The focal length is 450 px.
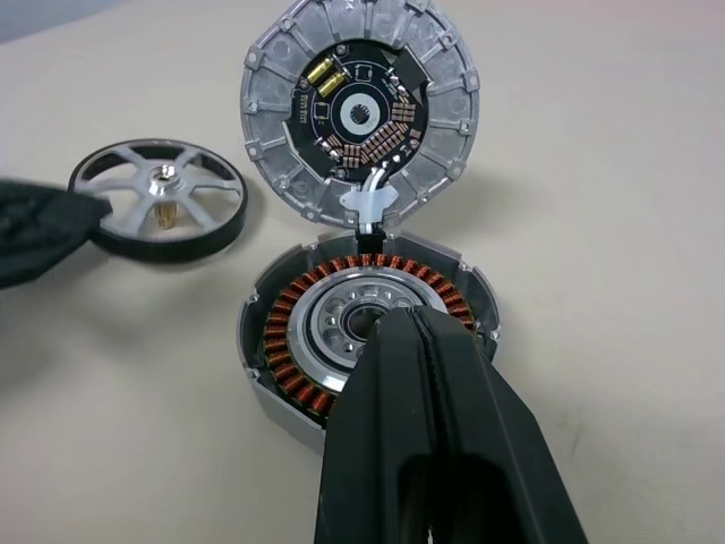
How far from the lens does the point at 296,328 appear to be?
0.17 metres

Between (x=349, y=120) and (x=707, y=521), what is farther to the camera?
(x=349, y=120)

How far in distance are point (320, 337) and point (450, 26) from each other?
0.399 ft

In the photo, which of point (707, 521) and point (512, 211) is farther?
point (512, 211)

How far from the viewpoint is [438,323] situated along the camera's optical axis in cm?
8.4

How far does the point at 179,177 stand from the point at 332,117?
4.12 inches

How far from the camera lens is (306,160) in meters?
0.19

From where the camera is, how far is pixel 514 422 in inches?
2.49

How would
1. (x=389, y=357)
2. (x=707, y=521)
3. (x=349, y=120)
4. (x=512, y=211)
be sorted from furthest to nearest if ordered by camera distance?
(x=512, y=211) → (x=349, y=120) → (x=707, y=521) → (x=389, y=357)

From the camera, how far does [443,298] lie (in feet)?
0.57

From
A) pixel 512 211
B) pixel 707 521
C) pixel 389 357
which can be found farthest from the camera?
pixel 512 211

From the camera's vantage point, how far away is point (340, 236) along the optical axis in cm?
19.3

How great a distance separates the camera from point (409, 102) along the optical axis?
17.7 centimetres

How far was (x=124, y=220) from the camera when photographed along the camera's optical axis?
0.23 metres

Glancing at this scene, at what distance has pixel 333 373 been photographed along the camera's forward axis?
0.15 m

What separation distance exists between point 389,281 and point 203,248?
10.1cm

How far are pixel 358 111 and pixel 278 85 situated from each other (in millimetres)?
32

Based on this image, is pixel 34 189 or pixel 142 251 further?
pixel 142 251

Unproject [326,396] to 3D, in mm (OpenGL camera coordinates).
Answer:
(-10, -41, -148)

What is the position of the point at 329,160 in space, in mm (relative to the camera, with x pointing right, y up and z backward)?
(-11, 46, -186)

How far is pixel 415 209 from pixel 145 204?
13.7cm

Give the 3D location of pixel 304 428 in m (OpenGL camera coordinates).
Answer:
(-0.018, -0.053, -0.152)

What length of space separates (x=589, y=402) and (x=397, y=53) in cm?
14.8
